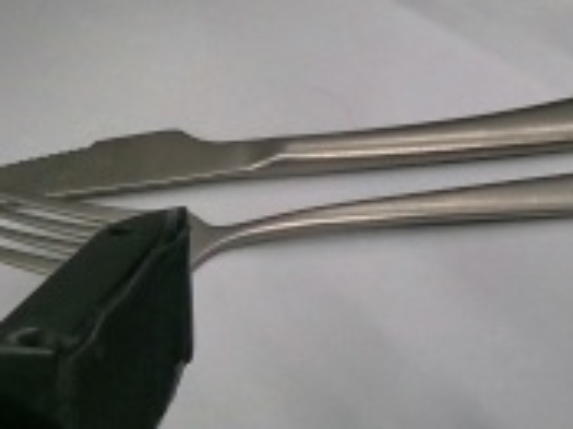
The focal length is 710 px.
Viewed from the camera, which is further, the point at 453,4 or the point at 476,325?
the point at 453,4

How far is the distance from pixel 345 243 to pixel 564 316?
5.3 cm

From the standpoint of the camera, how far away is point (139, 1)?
0.849ft

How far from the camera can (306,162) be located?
186mm

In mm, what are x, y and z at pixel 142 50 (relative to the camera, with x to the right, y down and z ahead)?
(-47, -54, 239)

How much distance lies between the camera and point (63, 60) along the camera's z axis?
0.245 m

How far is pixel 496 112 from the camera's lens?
7.23 inches

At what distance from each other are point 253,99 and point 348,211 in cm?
5.5

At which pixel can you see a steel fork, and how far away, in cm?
(463, 204), 16.8 cm

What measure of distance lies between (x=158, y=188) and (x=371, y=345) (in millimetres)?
75

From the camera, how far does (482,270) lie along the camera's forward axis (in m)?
0.158

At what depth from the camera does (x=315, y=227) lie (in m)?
0.175

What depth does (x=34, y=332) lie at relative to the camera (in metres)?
0.059

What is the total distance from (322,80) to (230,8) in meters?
0.054

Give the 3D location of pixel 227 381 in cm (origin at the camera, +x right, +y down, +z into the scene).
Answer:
(-1.2, 3.6, 15.6)

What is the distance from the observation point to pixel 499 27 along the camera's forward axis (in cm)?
20.9

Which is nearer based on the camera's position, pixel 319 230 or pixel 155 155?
pixel 319 230

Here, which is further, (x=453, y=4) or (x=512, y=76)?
(x=453, y=4)
